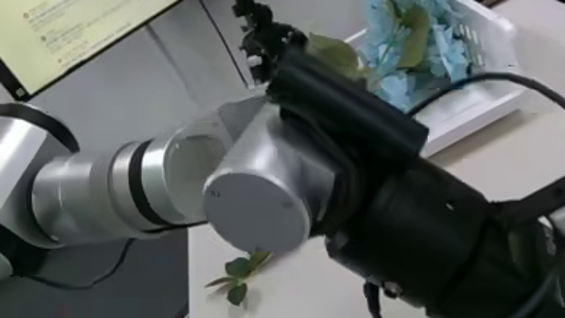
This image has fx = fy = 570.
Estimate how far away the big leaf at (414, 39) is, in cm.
84.6
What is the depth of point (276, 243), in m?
0.32
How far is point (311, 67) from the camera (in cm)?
32.0
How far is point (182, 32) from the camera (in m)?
2.36
